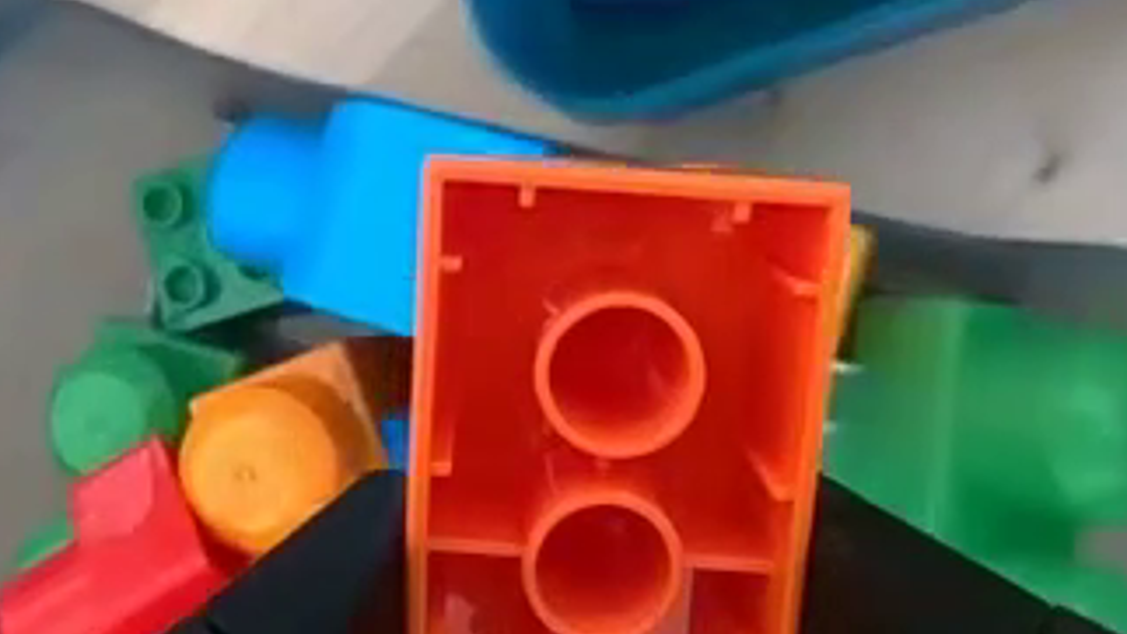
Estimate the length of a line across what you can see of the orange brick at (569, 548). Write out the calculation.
True size ≈ 3.1 cm
Edge pixels: (411, 540), (806, 562)
Apparent size = sqrt((806 - 411)^2 + (562 - 540)^2) = 396 px
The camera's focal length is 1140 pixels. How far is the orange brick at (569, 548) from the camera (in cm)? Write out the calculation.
Distance = focal length * true size / apparent size = 1140 * 3.1 / 396 = 8.9 cm
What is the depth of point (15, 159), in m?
0.182
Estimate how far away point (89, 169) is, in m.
0.193
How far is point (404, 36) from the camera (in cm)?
23.0
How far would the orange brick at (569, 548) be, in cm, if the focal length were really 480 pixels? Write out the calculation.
Distance = focal length * true size / apparent size = 480 * 3.1 / 396 = 3.8 cm
